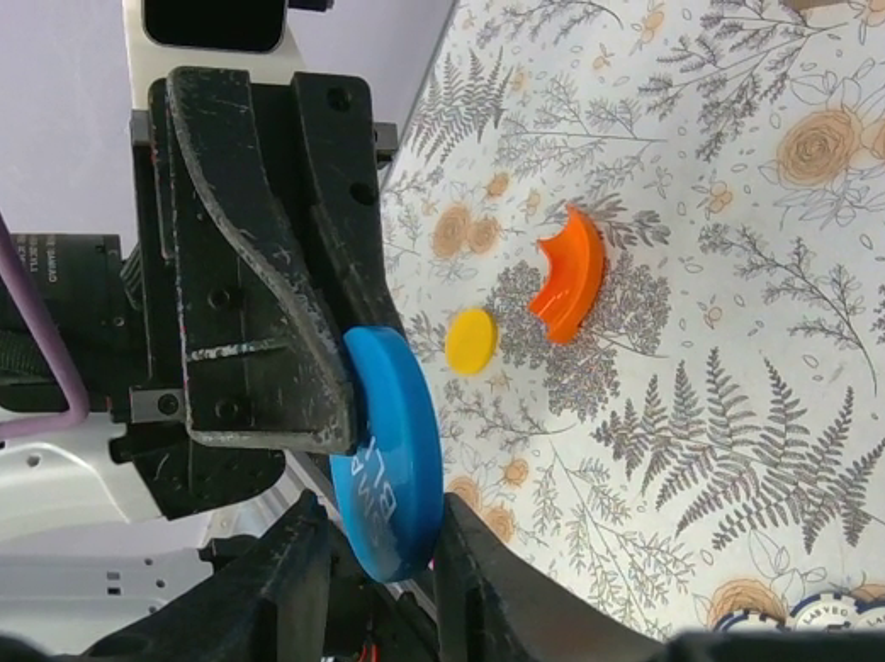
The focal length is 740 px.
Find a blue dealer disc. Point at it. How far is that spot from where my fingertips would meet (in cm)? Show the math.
Where the fingertips would meet: pixel (380, 506), depth ≈ 14.9 cm
Blue dealer disc: pixel (389, 474), depth ≈ 13.4 cm
Forward = object depth - fingertip depth = 13.4 - 14.9 = -1.5 cm
Right of the fingertips ≈ 0.2 cm
Down from the fingertips ≈ -0.8 cm
Straight-line distance = √(forward² + right² + down²) = √((-1.5)² + 0.2² + (-0.8)²) = 1.7 cm
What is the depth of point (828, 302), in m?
0.349
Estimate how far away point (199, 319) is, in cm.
19.9
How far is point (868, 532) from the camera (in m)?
0.319
